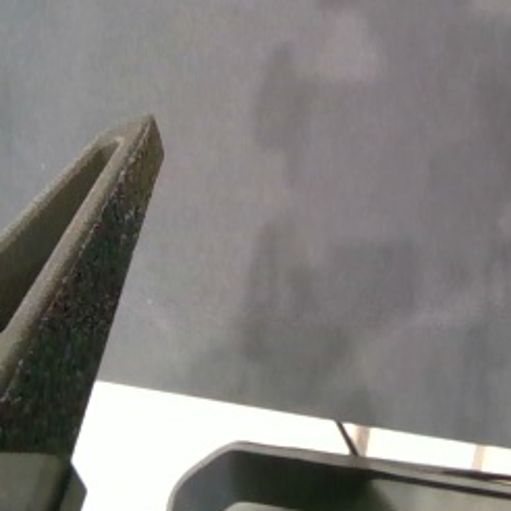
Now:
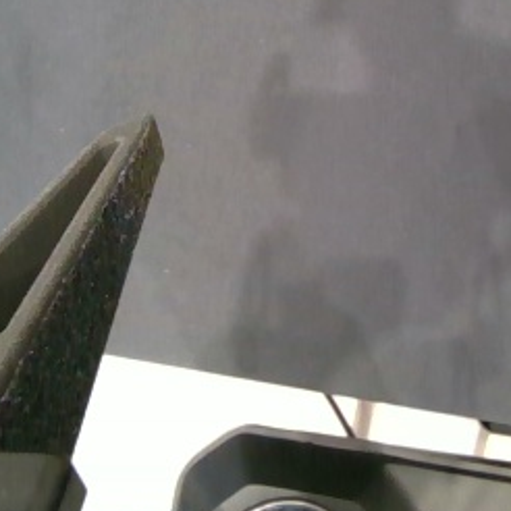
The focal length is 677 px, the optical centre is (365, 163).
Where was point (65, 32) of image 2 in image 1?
[42, 71]
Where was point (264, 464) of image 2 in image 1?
[253, 481]
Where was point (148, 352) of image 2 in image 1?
[134, 378]
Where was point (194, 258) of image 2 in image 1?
[176, 288]
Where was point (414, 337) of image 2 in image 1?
[394, 363]
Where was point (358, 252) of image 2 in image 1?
[336, 281]
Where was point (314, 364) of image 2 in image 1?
[297, 389]
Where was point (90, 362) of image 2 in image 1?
on the gripper
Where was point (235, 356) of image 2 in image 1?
[219, 381]
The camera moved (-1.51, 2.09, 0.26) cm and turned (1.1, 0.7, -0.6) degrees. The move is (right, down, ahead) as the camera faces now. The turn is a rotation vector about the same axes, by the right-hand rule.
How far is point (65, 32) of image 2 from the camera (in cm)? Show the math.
In image 1: (42, 71)
Lens distortion: small
Without the rotation = (42, 71) rotated by (-1.1, -0.7, 0.6) degrees = (34, 80)
Shift in y = 80 - 32 = 48 px
Pixels from centre = 80 - 163 = -83 px
Depth = (focal length · move down - pixels from centre · move ahead) / shift = (677 · 2.09 - (-83) · 0.26) / 48 = (1414.93 - (-21.58)) / 48 = 1436.51 / 48 = 29.9 cm
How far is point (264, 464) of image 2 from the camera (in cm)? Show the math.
In image 1: (253, 481)
Lens distortion: small
Without the rotation = (253, 481) rotated by (-1.1, -0.7, 0.6) degrees = (240, 496)
Shift in y = 496 - 464 = 32 px
Pixels from centre = 496 - 163 = 333 px
Depth = (focal length · move down - pixels from centre · move ahead) / shift = (677 · 2.09 - 333 · 0.26) / 32 = (1414.93 - 86.58) / 32 = 1328.35 / 32 = 41.5 cm
